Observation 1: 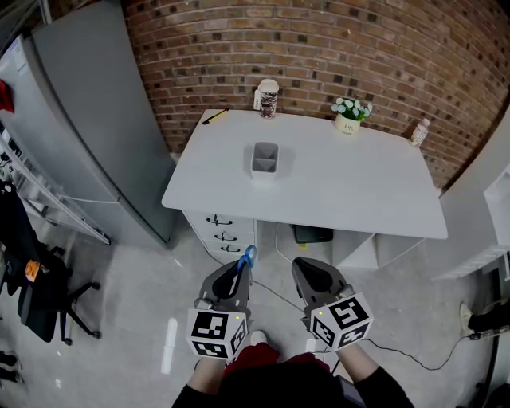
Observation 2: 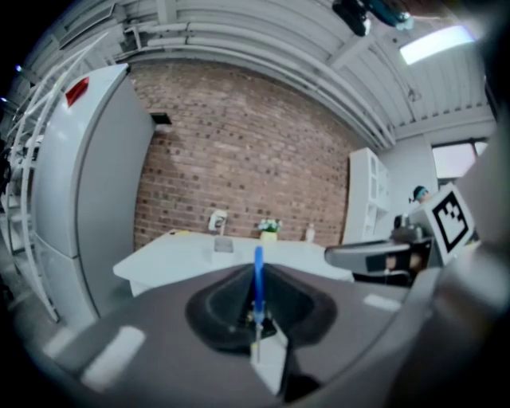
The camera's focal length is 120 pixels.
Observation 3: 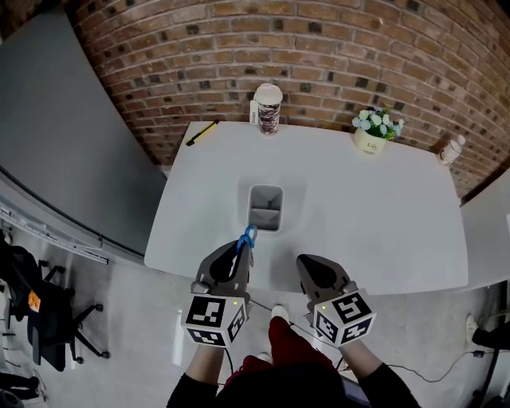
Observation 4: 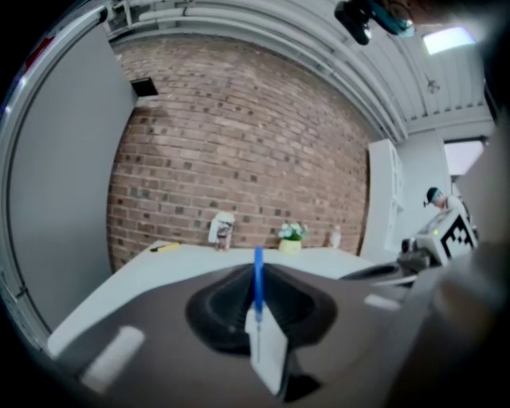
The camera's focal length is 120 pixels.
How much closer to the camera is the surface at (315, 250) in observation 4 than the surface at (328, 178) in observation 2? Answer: 48.7 centimeters.
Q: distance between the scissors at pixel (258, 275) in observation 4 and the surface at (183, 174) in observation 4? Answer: ~61.2 centimeters.
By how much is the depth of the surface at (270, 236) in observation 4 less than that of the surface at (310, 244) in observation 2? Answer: 29.0 centimeters.
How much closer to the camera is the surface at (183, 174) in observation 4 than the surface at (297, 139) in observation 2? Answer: 54.6 centimeters.
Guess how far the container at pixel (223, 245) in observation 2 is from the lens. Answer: ~49.0 centimeters.
